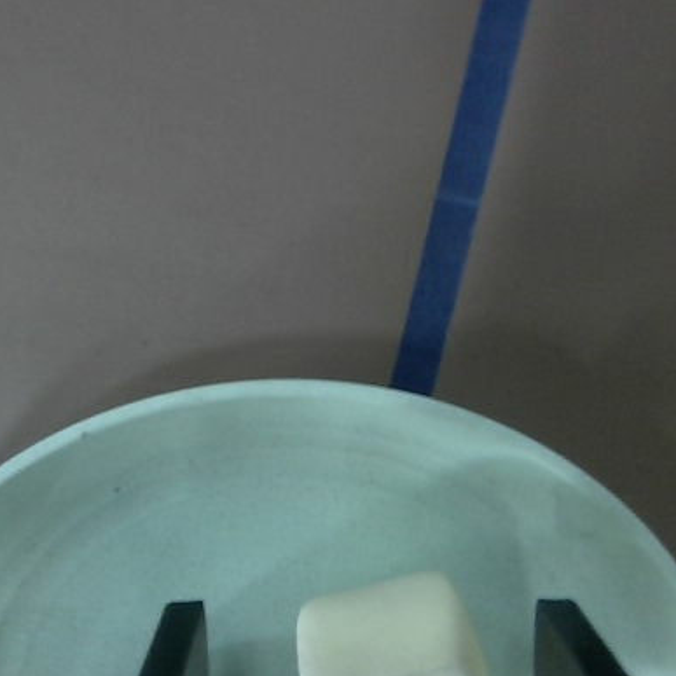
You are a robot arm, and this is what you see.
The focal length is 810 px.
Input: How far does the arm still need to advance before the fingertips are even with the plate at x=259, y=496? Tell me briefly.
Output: The plate at x=259, y=496: 1.0 inches.
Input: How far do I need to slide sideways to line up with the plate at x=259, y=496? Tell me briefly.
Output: My estimate is 0.9 inches left.
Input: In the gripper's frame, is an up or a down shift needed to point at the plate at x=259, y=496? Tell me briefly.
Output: Move the gripper up.
